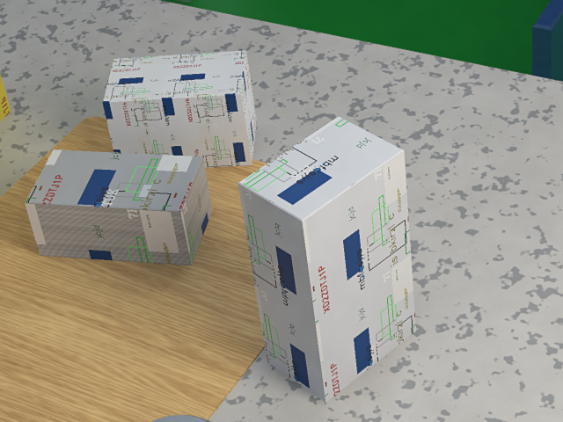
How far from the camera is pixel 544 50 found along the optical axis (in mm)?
2205

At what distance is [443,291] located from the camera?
3.521 feet

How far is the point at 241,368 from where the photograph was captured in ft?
3.384

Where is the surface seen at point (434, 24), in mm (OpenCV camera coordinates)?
(311, -381, 2899)

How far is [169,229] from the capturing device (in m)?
1.103

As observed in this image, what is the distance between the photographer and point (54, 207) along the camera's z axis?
1.113 m

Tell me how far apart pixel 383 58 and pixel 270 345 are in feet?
1.309

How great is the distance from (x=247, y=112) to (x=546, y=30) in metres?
1.086

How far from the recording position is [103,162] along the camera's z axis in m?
1.145

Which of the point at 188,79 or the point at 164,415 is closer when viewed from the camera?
the point at 164,415

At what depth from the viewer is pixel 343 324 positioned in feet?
3.192

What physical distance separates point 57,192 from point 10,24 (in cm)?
37.7

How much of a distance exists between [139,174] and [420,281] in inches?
9.34

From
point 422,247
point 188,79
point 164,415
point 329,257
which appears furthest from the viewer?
point 188,79

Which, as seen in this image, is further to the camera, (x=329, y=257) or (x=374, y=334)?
(x=374, y=334)

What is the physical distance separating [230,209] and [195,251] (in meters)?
0.059

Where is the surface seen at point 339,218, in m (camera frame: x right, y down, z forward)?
(0.038, 0.005, 0.919)

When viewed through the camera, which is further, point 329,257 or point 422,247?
point 422,247

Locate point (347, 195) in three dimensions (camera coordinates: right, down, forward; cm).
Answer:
(4.2, -1.0, 91.4)

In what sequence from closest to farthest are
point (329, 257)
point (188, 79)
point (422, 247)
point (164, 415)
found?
point (329, 257)
point (164, 415)
point (422, 247)
point (188, 79)

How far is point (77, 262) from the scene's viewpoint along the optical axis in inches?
44.97

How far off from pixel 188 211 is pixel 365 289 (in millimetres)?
194

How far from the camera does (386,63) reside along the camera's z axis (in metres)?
1.314
